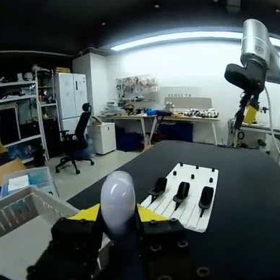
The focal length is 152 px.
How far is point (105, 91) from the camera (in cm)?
394.3
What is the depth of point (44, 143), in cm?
288.4
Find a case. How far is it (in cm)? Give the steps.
Position in the image: (119, 196)
Opposite edges: (100, 202), (135, 202)
Span in pixels = 135 − 100 = 35 px
Real span ≈ 2.2 cm
Depth = focal length × real span ÷ span in pixels = 152 × 2.2 ÷ 35 = 9.6 cm
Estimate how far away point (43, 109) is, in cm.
290.7
